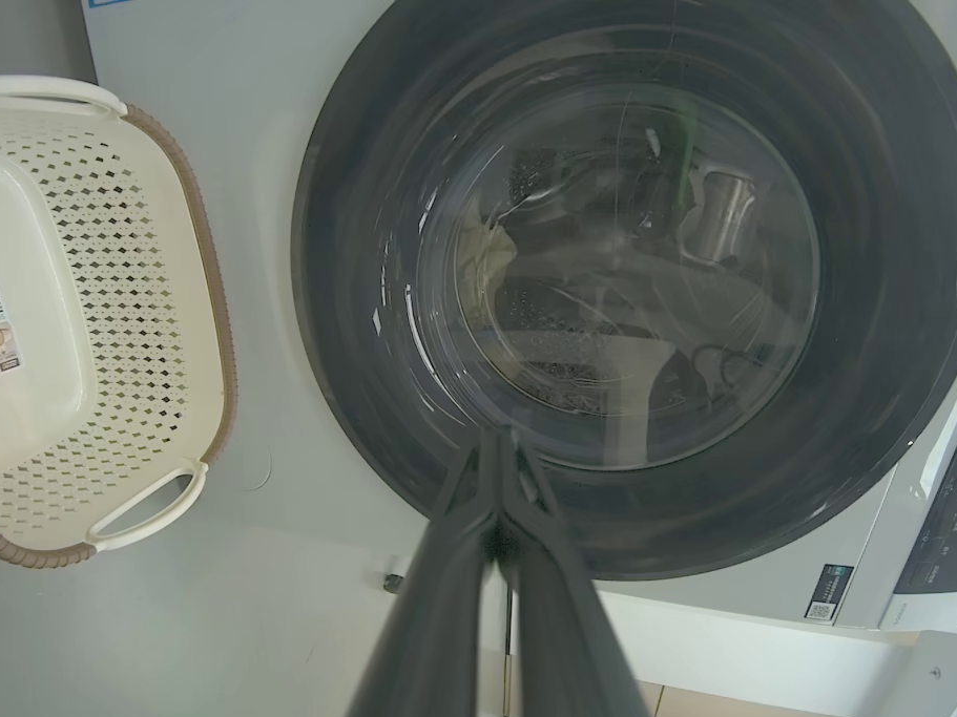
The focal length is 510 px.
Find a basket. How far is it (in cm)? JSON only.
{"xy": [28, 379], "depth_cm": 42.2}
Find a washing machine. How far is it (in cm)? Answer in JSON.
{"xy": [733, 239], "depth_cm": 38.2}
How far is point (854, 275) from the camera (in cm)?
35.1
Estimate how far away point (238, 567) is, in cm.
73.0
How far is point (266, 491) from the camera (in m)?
0.569
